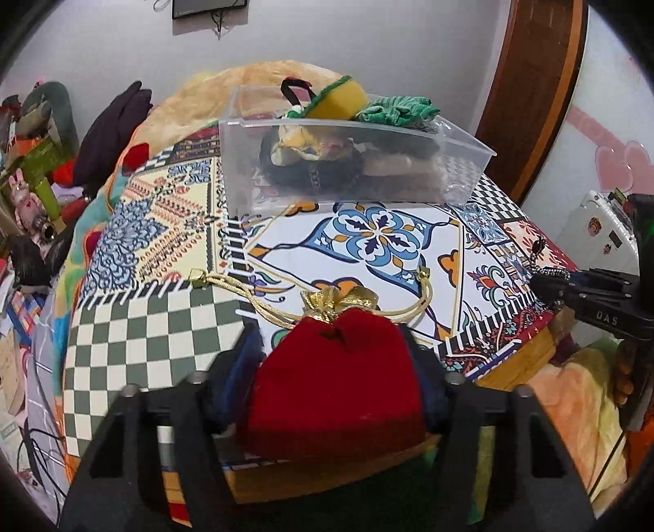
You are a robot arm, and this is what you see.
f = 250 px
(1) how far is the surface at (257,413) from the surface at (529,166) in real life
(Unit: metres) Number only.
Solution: 1.403
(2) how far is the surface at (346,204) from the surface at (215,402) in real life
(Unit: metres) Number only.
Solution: 0.186
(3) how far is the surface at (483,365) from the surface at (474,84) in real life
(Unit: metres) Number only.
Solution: 2.329
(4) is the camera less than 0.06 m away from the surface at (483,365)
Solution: no
